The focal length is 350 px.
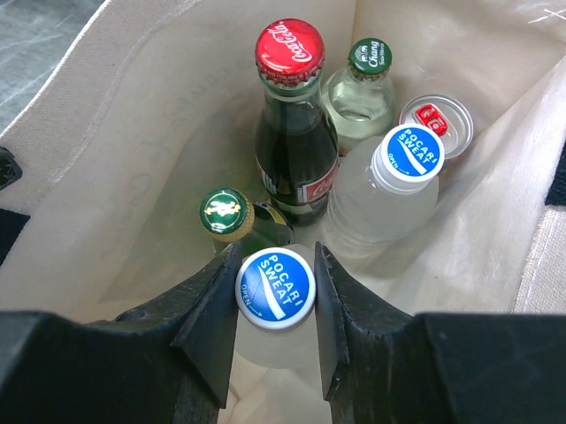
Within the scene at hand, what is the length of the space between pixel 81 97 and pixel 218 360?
0.119 m

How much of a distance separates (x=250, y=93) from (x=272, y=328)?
0.155 metres

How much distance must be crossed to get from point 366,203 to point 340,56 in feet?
0.420

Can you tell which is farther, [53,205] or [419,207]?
[419,207]

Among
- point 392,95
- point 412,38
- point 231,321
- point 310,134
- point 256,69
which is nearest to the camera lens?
point 231,321

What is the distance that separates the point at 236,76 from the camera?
0.665ft

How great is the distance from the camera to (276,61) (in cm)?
13.4

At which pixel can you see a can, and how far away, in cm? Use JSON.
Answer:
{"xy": [439, 120], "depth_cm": 24.4}

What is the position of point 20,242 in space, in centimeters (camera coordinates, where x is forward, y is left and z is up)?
(14.4, 11.3, -1.4)

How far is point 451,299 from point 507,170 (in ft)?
0.218

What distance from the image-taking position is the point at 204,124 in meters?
0.213

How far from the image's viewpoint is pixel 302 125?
0.582 ft

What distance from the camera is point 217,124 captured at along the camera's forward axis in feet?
0.727

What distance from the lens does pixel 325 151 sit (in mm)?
206

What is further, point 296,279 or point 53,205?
point 53,205

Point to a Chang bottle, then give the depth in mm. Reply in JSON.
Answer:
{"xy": [363, 84], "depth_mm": 230}

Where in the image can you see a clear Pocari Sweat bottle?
[276,292]

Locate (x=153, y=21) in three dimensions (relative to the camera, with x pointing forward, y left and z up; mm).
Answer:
(148, 59, 81)

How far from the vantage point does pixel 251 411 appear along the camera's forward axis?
0.304 m

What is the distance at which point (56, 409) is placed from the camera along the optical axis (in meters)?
0.038

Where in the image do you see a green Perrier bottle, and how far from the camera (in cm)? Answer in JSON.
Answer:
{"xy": [226, 215], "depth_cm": 17.9}

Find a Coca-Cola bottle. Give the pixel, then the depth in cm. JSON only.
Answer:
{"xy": [294, 132], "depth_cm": 18.2}
